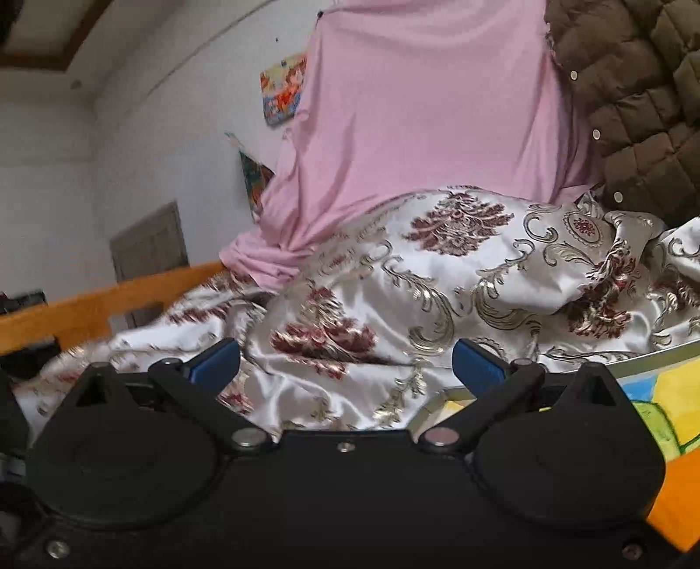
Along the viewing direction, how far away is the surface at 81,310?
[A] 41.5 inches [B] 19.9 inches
B
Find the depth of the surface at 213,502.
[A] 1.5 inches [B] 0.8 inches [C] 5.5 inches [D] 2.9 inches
A
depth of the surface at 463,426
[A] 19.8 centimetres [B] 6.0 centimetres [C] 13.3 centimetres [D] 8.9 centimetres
B
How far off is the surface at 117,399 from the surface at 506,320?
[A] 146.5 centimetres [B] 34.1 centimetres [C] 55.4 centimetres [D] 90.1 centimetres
B
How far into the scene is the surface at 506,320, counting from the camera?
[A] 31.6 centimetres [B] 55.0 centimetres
A
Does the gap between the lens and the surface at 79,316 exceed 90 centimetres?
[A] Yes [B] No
B
